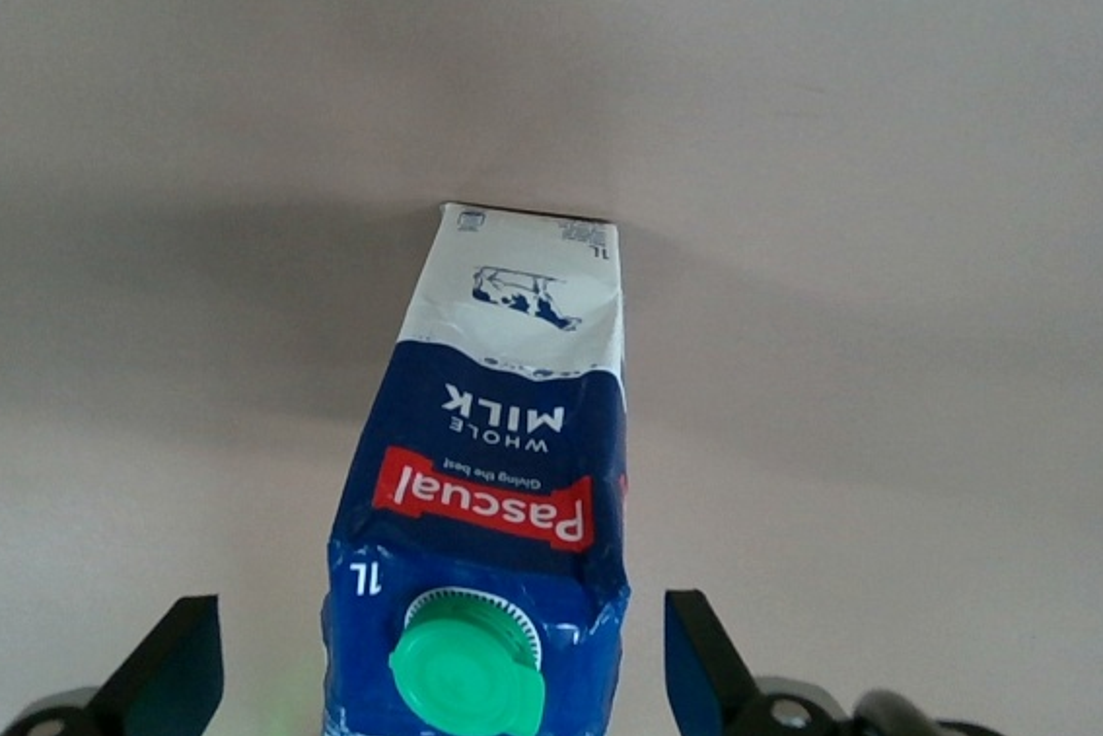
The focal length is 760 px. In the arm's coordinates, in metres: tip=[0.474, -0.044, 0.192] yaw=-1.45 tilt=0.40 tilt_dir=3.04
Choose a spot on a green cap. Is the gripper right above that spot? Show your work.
Green cap: pixel (463, 659)
Spot straight below the gripper: (443, 604)
Offset right in the picture ≈ 0.005 m
Offset up in the picture ≈ -0.005 m
Picture right, in the arm's axes = (cos(yaw), sin(yaw)) = (cos(-1.45), sin(-1.45)) = (0.121, -0.993)
Picture up, in the arm's axes = (-sin(yaw), cos(yaw)) = (0.993, 0.121)
Move = offset right · picture right + offset up · picture up = 0.005 · (0.121, -0.993) + (-0.005) · (0.993, 0.121) = (-0.004, -0.006) m
New position = tip + move = (0.474, -0.044) + (-0.004, -0.006) = (0.470, -0.050) m
Distance to move = √((-0.004)² + (-0.006)²) = 0.007 m
Lined up (within 0.02 m)? 0.007 < 0.02, so yes
